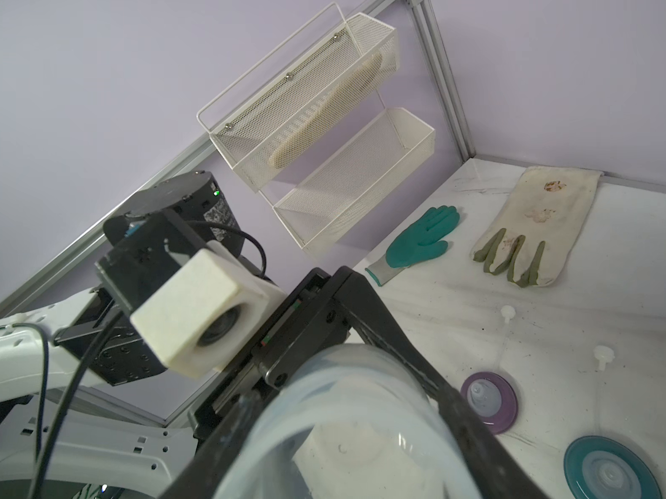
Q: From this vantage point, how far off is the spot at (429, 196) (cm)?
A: 75.5 centimeters
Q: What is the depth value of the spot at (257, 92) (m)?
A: 0.523 meters
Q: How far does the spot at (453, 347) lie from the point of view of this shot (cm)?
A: 43.3 centimeters
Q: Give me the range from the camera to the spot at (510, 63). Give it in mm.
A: 500 millimeters
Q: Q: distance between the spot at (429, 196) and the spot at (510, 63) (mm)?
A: 324 millimeters
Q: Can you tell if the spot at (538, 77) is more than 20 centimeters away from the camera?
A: Yep
